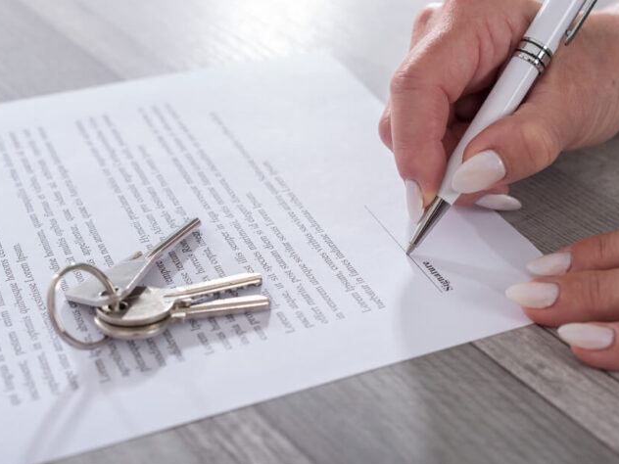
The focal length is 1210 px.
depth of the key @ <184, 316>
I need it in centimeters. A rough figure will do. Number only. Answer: 39
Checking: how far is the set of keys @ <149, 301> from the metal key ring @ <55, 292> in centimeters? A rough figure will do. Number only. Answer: 3
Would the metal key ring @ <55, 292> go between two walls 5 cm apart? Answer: yes
